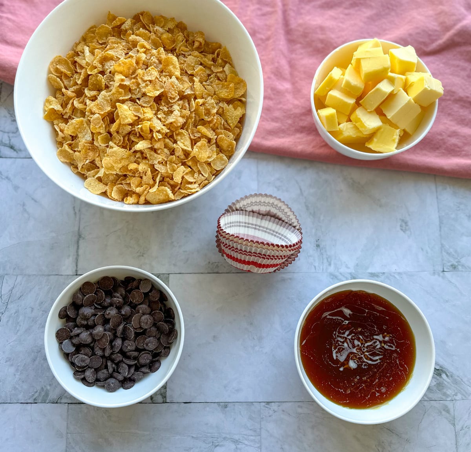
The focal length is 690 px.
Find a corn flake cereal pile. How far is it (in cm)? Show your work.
Position in the image: (145, 108)
Endpoints: (51, 83), (241, 127)
Size in the image = √((241 - 51)² + (127 - 83)²) = 195 px
Actual size ≈ 15.1 cm
Distance from the camera = focal length × actual size / size in the image = 690 × 15.1 / 195 = 53.4 cm
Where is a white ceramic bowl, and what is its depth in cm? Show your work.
Position in the image: (418, 368)
Endpoints: (375, 280), (380, 422)
Size in the image = √((380 - 375)² + (422 - 280)²) = 142 px
Actual size ≈ 11.3 cm
Distance from the camera = focal length × actual size / size in the image = 690 × 11.3 / 142 = 54.9 cm
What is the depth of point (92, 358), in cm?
54.0
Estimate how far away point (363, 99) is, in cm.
56.6
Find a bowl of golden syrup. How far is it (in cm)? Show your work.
Position in the image: (365, 351)
Endpoints: (325, 289), (404, 412)
Size in the image = √((404 - 325)² + (412 - 289)²) = 146 px
Actual size ≈ 11.9 cm
Distance from the camera = focal length × actual size / size in the image = 690 × 11.9 / 146 = 56.2 cm
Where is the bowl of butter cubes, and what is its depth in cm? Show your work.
Position in the image: (374, 99)
Endpoints: (311, 105), (442, 93)
Size in the image = √((442 - 311)² + (105 - 93)²) = 132 px
Actual size ≈ 11.0 cm
Distance from the camera = focal length × actual size / size in the image = 690 × 11.0 / 132 = 57.5 cm
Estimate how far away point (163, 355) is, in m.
0.554
